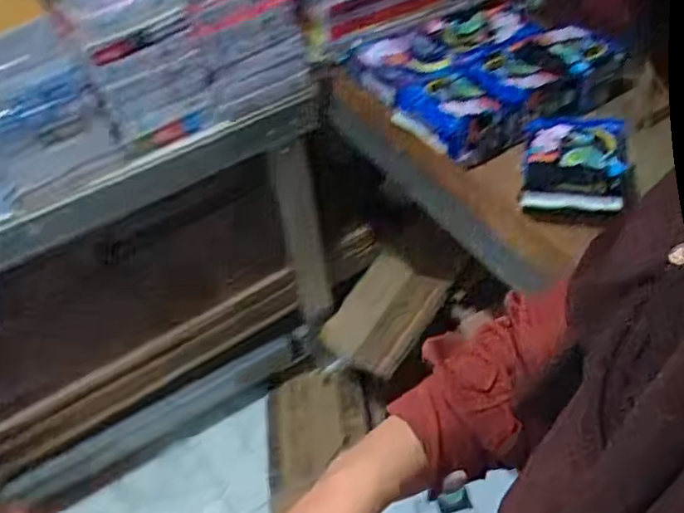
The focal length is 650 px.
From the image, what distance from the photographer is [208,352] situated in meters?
1.454

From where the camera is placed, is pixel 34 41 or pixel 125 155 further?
pixel 125 155

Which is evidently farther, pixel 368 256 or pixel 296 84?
pixel 368 256

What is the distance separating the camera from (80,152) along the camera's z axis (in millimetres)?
983

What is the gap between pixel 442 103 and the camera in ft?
3.182

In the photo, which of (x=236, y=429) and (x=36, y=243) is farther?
(x=236, y=429)

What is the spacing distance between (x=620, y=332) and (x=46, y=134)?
874 millimetres

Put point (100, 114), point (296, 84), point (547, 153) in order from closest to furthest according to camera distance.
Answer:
point (547, 153) → point (100, 114) → point (296, 84)

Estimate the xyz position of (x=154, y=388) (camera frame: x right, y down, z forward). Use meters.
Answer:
(-0.412, 0.292, 1.436)

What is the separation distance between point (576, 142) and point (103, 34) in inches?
26.59

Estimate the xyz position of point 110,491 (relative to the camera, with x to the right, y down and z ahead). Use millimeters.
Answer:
(-514, 521, 1450)

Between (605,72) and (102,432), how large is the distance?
121.8 centimetres

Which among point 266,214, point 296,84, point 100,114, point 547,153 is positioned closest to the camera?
point 547,153

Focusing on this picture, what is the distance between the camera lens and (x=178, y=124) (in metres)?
1.052

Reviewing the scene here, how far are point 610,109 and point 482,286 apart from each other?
37.7 centimetres

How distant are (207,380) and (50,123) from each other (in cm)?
74.1

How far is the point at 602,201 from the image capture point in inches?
32.57

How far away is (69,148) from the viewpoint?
97.1 cm

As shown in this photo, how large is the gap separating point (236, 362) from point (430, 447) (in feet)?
3.642

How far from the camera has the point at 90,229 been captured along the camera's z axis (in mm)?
1079

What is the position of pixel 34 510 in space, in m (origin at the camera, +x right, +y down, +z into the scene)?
(-0.654, 0.539, 1.387)

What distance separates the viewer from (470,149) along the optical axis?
0.953 meters

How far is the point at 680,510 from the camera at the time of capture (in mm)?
240
